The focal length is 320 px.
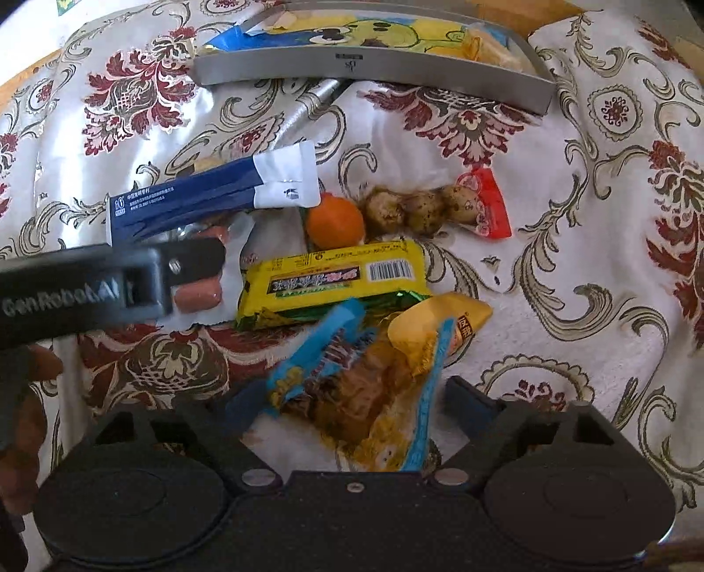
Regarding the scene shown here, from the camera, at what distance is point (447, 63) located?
8.22 inches

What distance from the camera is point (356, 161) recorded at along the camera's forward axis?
0.223 m

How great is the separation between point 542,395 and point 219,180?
0.712 ft

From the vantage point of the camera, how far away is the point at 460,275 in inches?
7.74

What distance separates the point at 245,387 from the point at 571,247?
0.724ft

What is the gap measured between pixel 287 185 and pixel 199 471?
17.0 centimetres

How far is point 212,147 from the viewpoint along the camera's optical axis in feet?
0.818

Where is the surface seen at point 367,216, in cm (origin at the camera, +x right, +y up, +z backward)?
(0.8, 5.9, -21.9)

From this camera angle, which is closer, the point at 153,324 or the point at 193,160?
the point at 153,324

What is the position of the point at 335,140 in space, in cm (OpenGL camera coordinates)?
(-1.5, 11.9, -22.0)

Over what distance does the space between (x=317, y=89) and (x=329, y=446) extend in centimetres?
27.4

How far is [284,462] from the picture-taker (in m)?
0.122

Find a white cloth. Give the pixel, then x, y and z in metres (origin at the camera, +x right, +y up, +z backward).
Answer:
(594, 145), at (0.220, 0.145, -0.217)

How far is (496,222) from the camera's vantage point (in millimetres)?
207

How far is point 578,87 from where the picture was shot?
0.230m

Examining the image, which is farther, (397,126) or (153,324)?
(397,126)

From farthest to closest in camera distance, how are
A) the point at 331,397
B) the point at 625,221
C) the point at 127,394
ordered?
the point at 625,221 → the point at 127,394 → the point at 331,397

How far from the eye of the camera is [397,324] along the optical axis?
0.516ft
